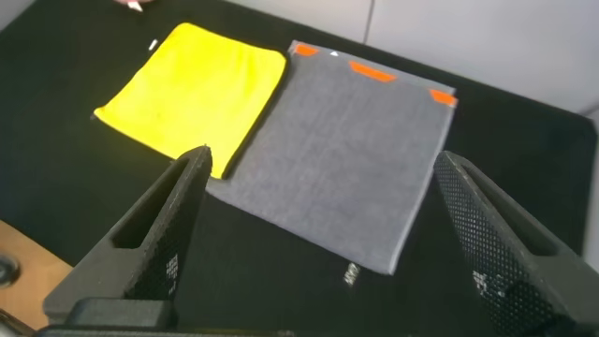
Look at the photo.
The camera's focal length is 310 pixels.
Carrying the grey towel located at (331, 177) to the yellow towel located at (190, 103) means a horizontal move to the left in the frame.
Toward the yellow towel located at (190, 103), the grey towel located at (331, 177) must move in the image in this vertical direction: up.
